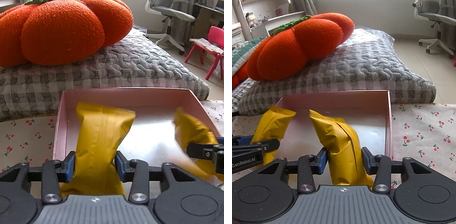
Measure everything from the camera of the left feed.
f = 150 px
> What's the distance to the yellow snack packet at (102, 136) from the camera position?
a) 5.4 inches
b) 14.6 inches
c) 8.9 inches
a
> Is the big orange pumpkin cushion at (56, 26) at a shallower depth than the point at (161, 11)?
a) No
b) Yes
b
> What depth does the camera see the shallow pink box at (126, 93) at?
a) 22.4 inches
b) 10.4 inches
b
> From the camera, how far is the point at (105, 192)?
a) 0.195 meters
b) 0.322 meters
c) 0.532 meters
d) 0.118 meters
d
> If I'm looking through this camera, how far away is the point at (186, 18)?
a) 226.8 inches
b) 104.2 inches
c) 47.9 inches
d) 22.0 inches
c
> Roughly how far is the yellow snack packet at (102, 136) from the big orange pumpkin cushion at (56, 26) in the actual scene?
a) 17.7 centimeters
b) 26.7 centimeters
a
